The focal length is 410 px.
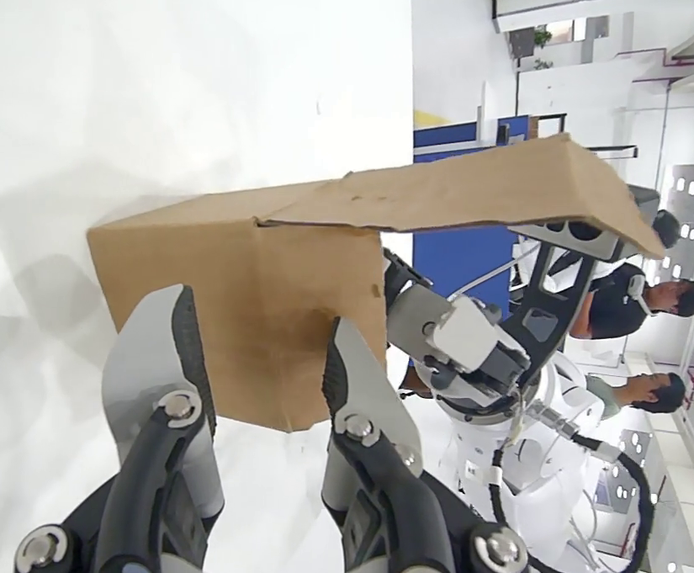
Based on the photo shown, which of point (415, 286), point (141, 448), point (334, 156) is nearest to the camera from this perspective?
point (141, 448)

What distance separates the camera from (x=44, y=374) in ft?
0.42

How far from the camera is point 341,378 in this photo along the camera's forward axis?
10.9cm

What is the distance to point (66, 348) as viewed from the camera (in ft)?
0.45

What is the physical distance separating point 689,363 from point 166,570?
7.33m

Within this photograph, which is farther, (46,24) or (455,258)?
(455,258)

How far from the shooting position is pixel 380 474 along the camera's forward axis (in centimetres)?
8.0

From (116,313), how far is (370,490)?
5.00 inches

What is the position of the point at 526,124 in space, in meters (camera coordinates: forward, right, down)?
(2.633, 1.036, -0.945)

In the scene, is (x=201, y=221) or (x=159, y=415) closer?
(x=159, y=415)

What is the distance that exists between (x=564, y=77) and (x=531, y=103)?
17.98 inches

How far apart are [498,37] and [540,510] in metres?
6.34

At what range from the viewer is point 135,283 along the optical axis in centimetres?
14.1

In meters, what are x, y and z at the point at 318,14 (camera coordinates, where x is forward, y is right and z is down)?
(0.321, -0.022, -0.206)

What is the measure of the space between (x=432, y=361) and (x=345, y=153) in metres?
0.23

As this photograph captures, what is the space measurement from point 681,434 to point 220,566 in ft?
23.89

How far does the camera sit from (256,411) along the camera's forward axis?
136mm

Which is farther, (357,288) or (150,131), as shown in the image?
(150,131)

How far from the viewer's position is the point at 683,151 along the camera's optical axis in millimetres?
5651

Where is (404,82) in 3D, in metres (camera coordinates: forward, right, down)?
(0.537, 0.068, -0.251)

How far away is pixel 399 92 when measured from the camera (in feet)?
1.71

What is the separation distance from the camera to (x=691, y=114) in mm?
5557

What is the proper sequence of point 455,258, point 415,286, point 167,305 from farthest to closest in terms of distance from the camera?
point 455,258
point 415,286
point 167,305
